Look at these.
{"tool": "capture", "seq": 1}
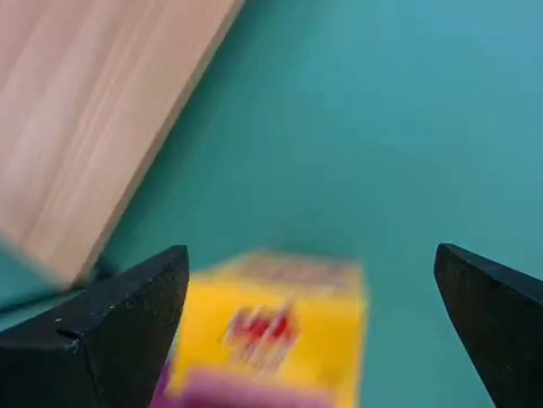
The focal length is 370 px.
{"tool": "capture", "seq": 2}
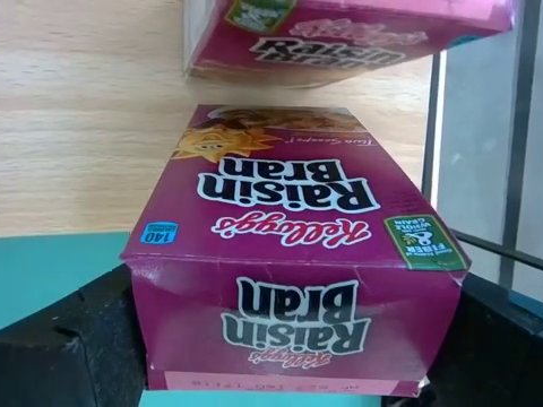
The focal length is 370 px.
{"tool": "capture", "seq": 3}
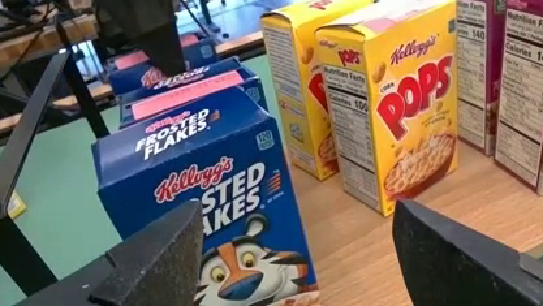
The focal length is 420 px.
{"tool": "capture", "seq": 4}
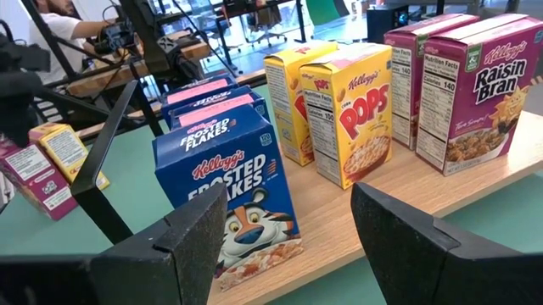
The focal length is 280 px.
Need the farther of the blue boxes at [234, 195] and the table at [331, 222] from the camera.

The table

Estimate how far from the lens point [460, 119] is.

22.5 centimetres

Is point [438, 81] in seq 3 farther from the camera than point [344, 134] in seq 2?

Yes

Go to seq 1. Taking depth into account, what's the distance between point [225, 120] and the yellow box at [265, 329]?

17.8 centimetres

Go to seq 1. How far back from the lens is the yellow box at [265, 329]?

12.9 centimetres

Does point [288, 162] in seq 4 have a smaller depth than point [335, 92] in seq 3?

No

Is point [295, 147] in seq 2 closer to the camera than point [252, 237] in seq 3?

Yes

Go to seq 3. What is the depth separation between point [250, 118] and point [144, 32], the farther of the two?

8.5 centimetres

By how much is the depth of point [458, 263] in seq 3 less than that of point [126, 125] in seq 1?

16.1 centimetres

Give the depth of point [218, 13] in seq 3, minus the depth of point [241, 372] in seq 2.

316.2 centimetres

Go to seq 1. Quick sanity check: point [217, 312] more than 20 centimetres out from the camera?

No

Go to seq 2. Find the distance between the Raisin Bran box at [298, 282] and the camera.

7.2 centimetres

